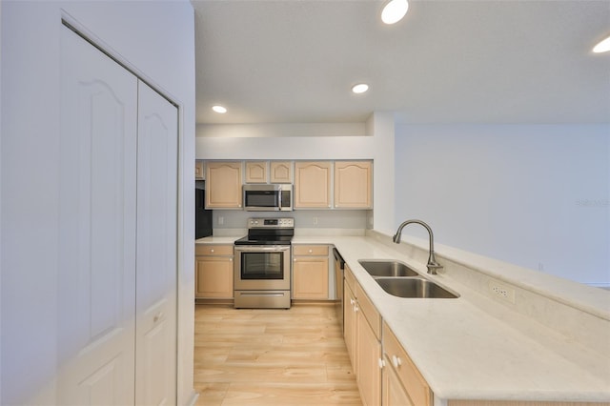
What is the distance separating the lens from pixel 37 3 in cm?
65

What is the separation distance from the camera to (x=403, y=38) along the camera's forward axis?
178 cm

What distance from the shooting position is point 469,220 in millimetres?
3650

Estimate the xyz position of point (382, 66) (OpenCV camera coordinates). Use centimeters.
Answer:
(75, -132, 214)

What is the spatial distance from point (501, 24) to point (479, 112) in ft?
6.34

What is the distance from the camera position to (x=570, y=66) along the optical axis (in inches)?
85.3

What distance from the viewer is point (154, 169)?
1183 millimetres

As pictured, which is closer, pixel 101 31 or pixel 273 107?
pixel 101 31

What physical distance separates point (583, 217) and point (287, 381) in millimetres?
5254

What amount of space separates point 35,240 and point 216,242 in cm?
246

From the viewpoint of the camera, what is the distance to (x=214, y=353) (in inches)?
81.3

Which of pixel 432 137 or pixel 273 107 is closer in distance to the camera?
pixel 273 107

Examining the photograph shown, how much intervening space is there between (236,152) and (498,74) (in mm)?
3178

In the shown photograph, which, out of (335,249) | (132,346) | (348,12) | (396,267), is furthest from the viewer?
(335,249)

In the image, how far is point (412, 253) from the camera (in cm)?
200

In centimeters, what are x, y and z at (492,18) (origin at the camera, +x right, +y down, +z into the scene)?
(135, -133, 160)

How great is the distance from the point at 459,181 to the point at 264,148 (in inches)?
126

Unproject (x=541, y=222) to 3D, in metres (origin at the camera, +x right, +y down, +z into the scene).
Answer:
(3.90, 0.32, 3.66)

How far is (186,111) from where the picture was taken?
1450 millimetres

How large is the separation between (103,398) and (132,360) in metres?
0.16

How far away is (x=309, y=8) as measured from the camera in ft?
4.98

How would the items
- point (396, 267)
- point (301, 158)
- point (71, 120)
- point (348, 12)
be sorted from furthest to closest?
point (301, 158)
point (396, 267)
point (348, 12)
point (71, 120)

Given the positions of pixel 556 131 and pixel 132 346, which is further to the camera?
pixel 556 131
